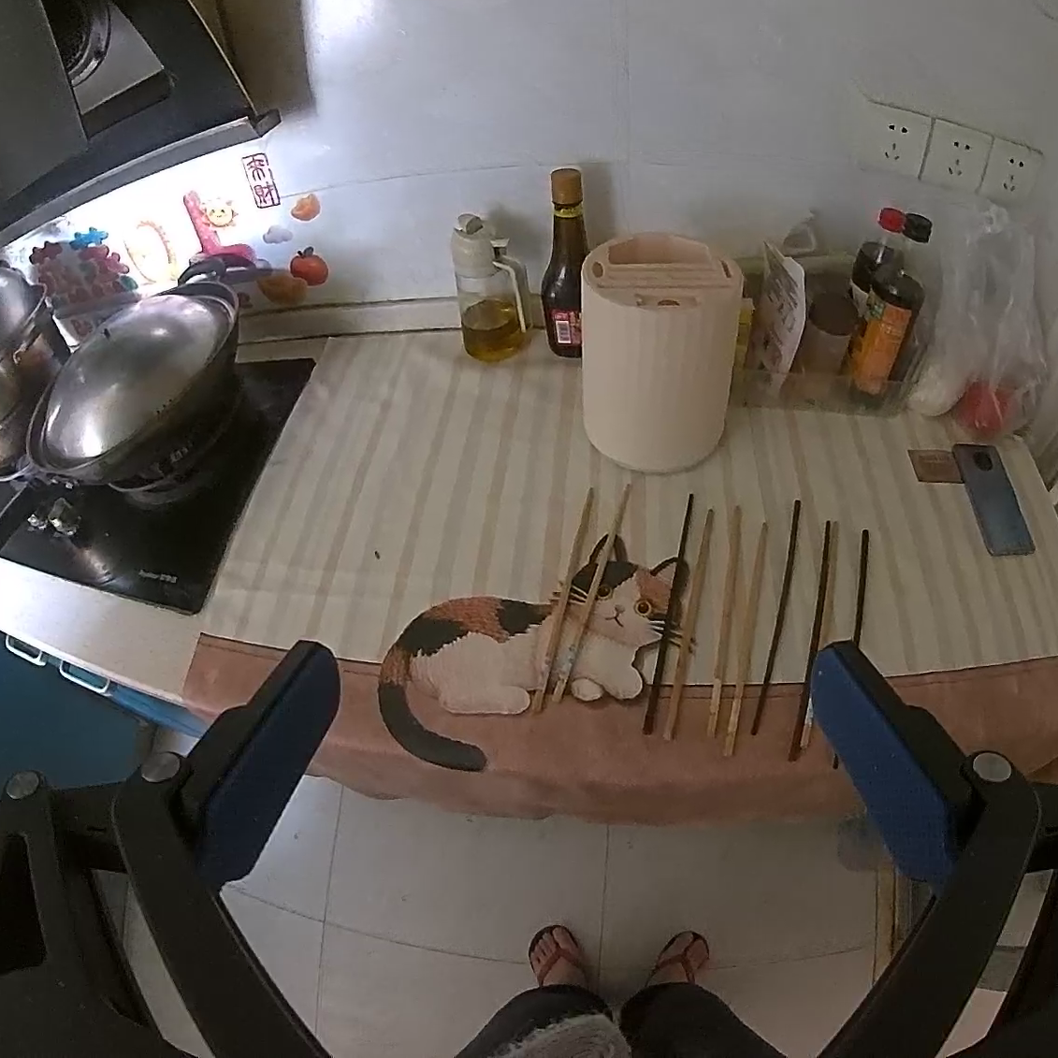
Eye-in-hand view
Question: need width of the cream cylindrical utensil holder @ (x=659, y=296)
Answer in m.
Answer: 0.141 m.

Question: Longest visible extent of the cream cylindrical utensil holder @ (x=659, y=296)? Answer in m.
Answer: 0.248 m.

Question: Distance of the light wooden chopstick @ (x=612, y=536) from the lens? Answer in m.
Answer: 0.560 m.

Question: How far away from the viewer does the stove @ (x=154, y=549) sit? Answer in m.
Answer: 0.564 m.

